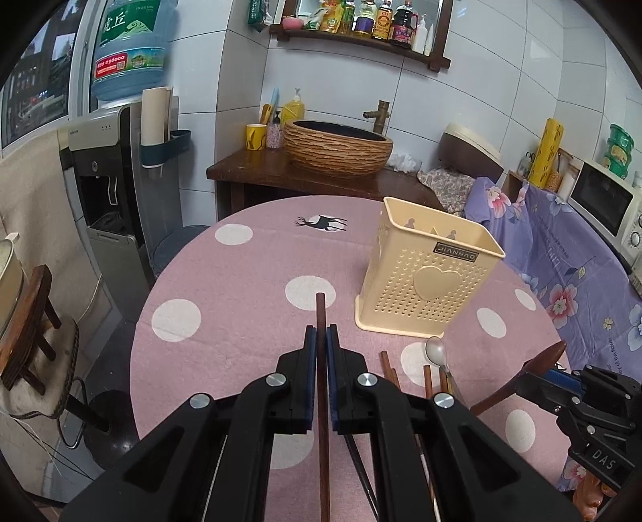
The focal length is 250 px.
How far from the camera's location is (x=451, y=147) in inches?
30.70

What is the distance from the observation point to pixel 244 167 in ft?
2.35

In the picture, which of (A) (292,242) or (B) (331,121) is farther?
(B) (331,121)

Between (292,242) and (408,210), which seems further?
(292,242)

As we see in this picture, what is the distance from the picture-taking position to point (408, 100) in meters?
0.84

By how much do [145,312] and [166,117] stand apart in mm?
537

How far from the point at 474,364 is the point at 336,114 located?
1051mm

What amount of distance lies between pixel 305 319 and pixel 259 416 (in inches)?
9.73

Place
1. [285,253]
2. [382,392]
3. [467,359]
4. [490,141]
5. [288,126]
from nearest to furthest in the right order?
[382,392] < [467,359] < [285,253] < [288,126] < [490,141]

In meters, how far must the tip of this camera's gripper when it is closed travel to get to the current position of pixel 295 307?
0.19

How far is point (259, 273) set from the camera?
14.07 inches

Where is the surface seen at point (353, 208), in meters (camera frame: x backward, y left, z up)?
(-0.576, -0.076, 0.147)

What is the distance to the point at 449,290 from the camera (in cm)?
25.0

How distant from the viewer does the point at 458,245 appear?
211 mm

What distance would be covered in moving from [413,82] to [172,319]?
1.17 meters

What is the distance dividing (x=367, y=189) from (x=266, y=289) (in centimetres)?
50.5

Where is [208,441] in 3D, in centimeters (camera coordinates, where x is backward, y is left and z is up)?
(-5.3, 3.3, -5.0)

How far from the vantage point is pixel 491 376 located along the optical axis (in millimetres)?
263

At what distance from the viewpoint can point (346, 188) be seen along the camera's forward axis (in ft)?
2.23

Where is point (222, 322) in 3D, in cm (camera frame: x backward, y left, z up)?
(-28.0, 12.1, -6.5)

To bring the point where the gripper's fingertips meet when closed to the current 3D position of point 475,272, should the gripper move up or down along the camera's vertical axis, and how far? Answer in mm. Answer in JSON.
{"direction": "up", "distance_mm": 32}

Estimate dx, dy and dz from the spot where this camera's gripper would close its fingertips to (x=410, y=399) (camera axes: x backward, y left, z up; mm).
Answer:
(60, -30, -9)

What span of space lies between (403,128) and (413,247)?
972mm

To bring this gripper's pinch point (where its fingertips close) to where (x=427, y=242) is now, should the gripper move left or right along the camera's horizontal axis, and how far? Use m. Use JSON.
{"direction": "right", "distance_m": 0.099}

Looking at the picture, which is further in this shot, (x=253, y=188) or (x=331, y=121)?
(x=331, y=121)

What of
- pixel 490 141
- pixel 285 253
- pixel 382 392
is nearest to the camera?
pixel 382 392

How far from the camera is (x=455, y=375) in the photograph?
0.868 ft
